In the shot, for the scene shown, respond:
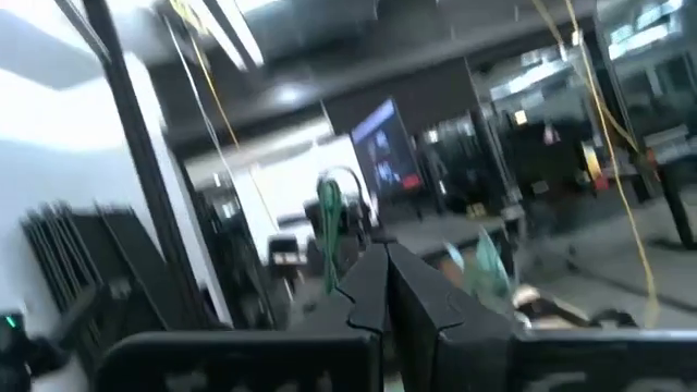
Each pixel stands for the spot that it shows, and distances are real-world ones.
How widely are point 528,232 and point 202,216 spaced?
330.7 cm

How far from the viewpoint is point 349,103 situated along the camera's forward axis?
347.2cm

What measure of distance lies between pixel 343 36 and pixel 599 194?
2.60 m

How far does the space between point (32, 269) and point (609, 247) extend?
187.18 inches

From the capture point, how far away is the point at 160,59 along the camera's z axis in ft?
11.40

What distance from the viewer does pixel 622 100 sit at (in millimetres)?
3247

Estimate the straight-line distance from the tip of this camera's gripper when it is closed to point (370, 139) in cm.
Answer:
150.6

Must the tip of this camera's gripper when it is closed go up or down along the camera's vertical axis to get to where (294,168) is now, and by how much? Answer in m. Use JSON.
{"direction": "up", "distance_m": 0.273}

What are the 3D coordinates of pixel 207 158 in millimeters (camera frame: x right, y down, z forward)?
(-1541, -399, 3670)

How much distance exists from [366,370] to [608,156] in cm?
316.3

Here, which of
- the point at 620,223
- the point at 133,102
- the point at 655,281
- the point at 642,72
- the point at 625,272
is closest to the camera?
the point at 133,102

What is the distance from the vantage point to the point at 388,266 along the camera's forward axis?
8.7 centimetres

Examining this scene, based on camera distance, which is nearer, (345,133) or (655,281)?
(655,281)

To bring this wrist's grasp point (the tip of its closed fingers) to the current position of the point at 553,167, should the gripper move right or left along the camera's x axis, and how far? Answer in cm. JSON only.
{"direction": "right", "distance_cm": 129.4}

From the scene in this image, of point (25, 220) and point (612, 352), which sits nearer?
point (612, 352)

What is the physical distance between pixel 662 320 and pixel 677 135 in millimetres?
1324

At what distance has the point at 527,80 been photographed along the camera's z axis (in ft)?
11.18

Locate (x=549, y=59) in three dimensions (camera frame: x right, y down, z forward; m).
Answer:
(1.894, -1.337, 3.398)

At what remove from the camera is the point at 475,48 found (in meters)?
3.42

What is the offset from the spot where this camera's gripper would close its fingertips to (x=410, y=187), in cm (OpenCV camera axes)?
(18.4, -4.9, 113.6)

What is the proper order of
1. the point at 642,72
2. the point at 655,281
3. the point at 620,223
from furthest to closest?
the point at 620,223 → the point at 642,72 → the point at 655,281

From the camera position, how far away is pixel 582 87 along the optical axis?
10.870 feet

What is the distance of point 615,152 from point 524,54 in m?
1.35

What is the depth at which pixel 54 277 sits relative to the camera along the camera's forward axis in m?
2.49

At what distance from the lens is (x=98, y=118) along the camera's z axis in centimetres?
313.8

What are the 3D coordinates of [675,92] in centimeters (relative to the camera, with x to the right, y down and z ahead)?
(293.8, -95.8, 319.3)

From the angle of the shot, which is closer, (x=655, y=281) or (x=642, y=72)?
(x=655, y=281)
